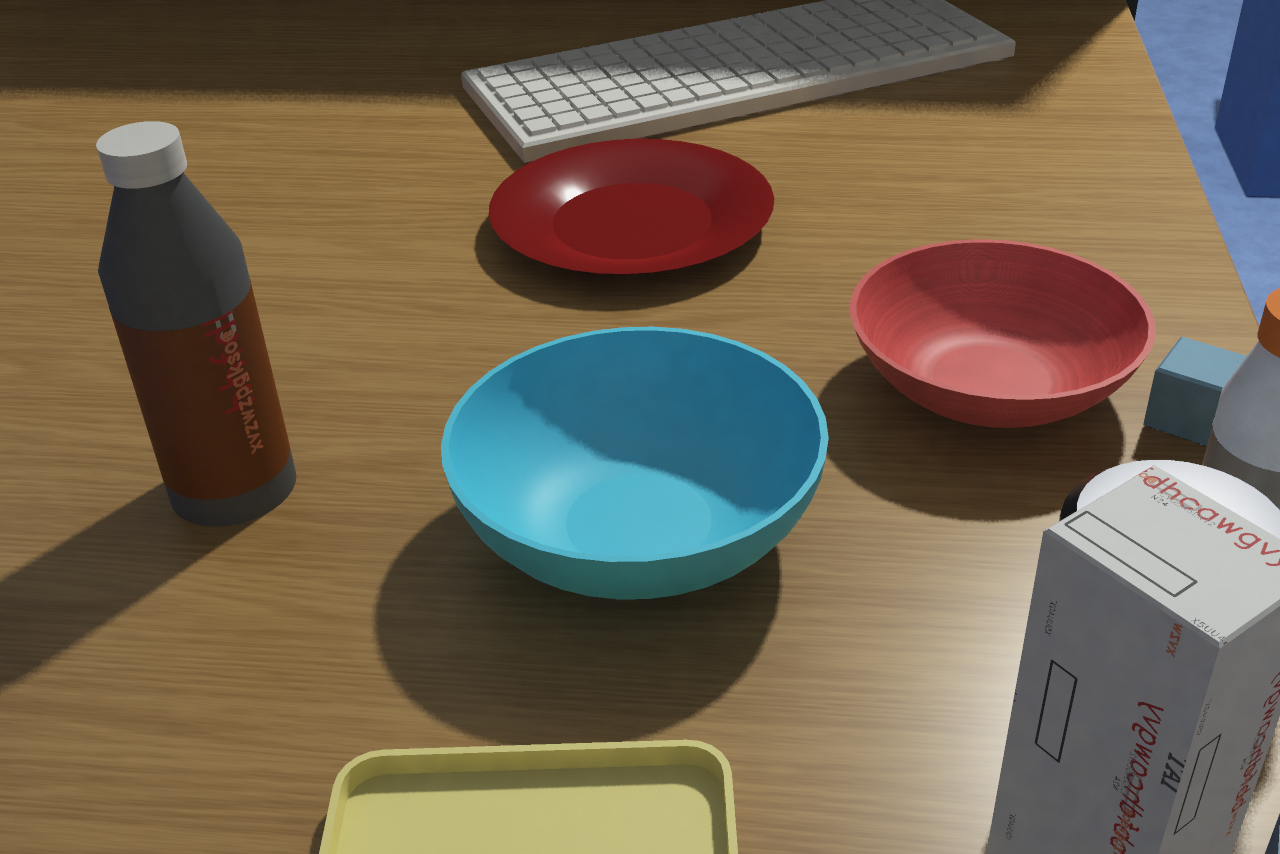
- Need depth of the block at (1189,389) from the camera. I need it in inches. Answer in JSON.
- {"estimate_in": 23.8}
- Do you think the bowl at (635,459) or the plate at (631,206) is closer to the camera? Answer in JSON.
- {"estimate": "bowl"}
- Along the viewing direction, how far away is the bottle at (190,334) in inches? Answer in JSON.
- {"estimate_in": 21.4}
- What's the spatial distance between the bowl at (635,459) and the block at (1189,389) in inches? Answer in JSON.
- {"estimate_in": 9.5}
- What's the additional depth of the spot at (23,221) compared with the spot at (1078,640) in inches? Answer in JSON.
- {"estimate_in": 20.8}
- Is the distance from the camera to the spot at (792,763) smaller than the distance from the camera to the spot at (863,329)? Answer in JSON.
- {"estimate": true}
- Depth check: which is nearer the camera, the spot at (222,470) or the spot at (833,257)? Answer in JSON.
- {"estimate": "spot at (222,470)"}
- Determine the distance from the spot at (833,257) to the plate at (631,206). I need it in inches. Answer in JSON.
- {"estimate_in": 4.9}
